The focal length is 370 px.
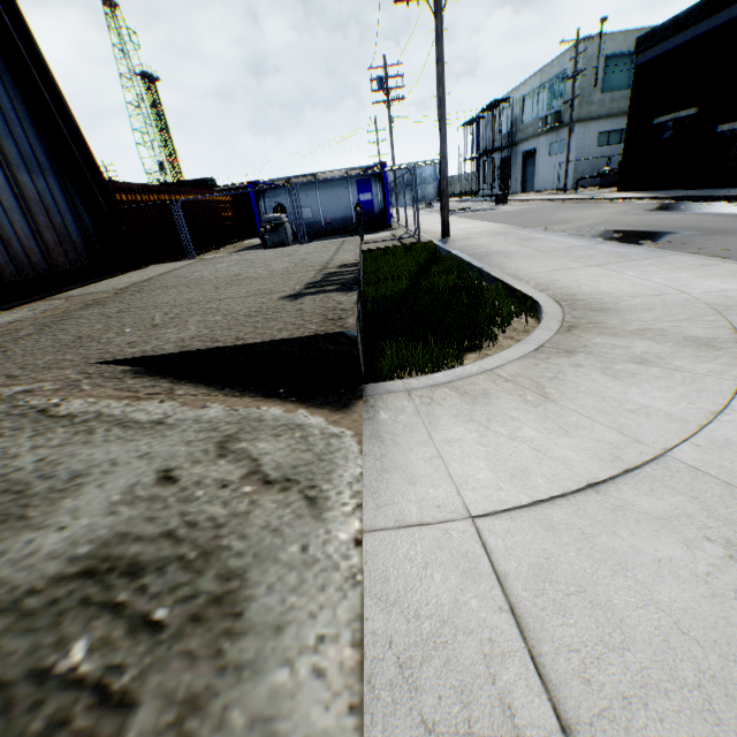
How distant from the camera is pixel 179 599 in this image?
1.37 m

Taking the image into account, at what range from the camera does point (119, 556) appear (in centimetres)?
150

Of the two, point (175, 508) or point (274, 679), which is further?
point (175, 508)

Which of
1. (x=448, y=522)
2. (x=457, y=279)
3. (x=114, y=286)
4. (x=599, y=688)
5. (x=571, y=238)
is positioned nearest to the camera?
(x=599, y=688)

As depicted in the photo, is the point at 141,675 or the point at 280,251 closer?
the point at 141,675

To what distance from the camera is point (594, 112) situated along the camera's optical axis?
1112 inches

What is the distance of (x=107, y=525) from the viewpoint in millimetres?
1624

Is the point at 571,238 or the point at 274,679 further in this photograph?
the point at 571,238

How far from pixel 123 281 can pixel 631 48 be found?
3740 centimetres

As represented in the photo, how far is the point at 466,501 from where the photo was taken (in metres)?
1.82

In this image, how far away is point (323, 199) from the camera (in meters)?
18.5

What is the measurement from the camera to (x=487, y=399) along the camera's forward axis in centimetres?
266

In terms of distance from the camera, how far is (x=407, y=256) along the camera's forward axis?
31.4 ft

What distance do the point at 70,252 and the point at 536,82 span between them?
41.3 meters

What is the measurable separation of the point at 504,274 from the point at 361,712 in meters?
6.12

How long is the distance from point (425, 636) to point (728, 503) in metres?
1.46

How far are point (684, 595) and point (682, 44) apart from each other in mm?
23814

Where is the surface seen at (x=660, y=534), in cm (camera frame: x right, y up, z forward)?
(121, -69, 153)

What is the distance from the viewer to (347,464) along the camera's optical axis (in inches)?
85.0

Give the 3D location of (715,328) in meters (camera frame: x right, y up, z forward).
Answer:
(3.05, 0.35, 3.24)

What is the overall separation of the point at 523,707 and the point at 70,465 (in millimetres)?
2239

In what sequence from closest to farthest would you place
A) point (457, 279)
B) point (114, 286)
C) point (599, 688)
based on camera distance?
point (599, 688) < point (457, 279) < point (114, 286)

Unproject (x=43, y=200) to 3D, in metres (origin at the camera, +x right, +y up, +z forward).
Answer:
(-6.66, 3.43, 7.54)
